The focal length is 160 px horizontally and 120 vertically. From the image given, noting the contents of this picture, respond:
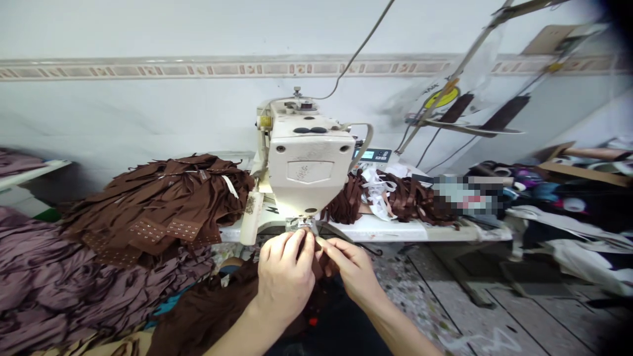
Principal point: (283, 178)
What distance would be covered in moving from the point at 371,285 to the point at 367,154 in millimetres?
607

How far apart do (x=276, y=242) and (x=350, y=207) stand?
311 mm

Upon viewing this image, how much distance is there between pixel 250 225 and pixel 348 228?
360 mm

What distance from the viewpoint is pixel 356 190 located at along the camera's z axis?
0.531 m

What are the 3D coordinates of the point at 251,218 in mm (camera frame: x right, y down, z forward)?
(-43, 72, 210)

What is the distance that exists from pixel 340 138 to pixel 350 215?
0.408 metres

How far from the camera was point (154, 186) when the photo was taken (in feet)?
1.464

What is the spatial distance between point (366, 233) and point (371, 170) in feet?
0.978

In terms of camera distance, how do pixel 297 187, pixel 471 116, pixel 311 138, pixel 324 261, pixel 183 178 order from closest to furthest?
pixel 311 138, pixel 297 187, pixel 324 261, pixel 183 178, pixel 471 116

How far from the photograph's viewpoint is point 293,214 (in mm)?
244

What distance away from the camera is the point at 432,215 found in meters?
0.489

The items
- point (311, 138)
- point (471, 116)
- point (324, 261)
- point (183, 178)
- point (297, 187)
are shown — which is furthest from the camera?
point (471, 116)

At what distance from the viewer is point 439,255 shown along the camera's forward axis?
106.3 cm

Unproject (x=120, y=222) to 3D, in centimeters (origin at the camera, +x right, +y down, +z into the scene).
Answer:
(-39.1, 14.0, 37.5)

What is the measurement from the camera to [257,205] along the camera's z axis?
8.32 inches

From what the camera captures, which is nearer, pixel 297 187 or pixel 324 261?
pixel 297 187

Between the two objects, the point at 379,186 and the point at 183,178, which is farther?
the point at 379,186

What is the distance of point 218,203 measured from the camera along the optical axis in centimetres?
42.1

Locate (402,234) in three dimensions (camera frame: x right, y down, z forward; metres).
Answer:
(0.343, 0.214, 0.447)

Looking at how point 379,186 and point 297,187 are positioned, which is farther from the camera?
point 379,186

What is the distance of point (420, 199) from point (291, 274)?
0.532 m

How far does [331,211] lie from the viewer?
0.497 meters

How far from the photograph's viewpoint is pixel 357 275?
23.4 cm
